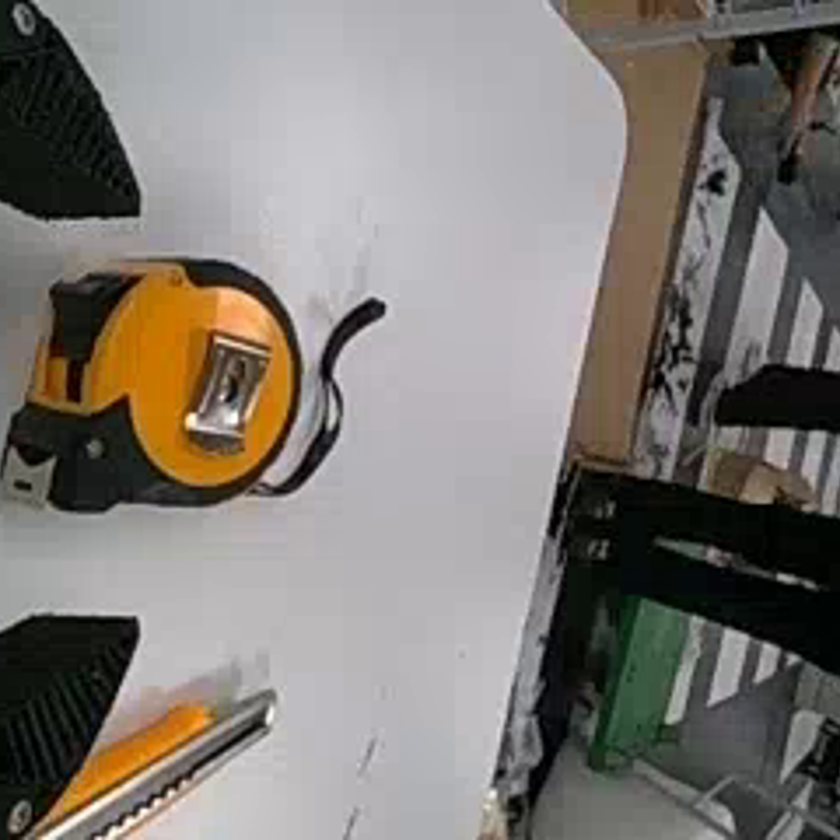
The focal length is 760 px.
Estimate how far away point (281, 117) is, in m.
0.273
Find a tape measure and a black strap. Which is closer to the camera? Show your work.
Tape measure: at (152, 425), depth ≈ 20.7 cm
Black strap: at (365, 316), depth ≈ 30.2 cm
Compare the depths: 20.7 < 30.2
Answer: tape measure
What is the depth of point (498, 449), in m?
0.422
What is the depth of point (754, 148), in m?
2.949
